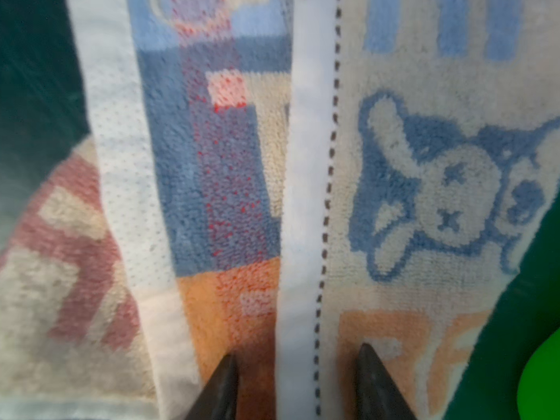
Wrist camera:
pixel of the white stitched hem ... (306,202)
